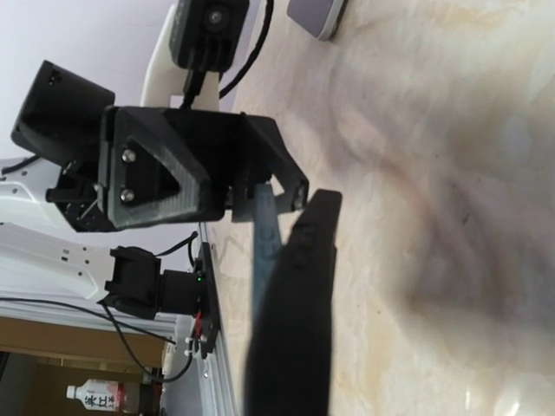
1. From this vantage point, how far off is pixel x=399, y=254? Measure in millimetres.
Approximately 208 mm.
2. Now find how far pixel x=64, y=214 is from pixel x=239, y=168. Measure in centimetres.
roughly 19 cm
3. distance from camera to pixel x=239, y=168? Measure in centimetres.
About 27 cm from the camera.
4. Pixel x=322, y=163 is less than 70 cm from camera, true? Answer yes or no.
Yes.
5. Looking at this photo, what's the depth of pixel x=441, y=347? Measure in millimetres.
Somewhere near 167 mm.
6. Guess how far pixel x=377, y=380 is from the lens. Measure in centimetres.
21 cm from the camera.
